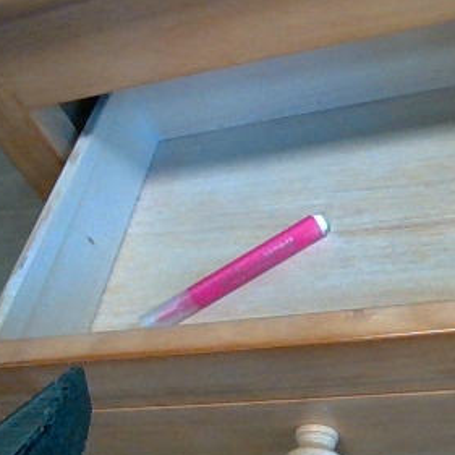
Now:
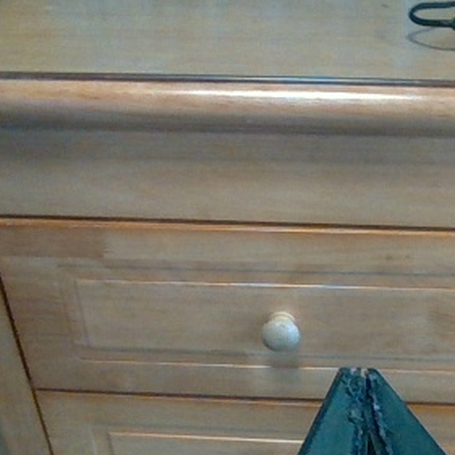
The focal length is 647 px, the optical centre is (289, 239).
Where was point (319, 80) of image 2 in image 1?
out of view
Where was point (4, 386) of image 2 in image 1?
hidden
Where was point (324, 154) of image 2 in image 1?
out of view
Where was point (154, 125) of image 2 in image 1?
out of view
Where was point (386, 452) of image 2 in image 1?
on the gripper
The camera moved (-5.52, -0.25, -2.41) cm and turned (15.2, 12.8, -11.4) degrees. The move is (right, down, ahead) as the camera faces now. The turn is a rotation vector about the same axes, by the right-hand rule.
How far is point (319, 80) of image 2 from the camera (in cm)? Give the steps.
Same point in image 1: out of view, so can't triangulate
Depth by eye ≈ 34.4 cm
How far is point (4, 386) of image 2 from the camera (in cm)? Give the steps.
Same point in image 1: hidden, so can't triangulate
Depth by eye ≈ 48.4 cm
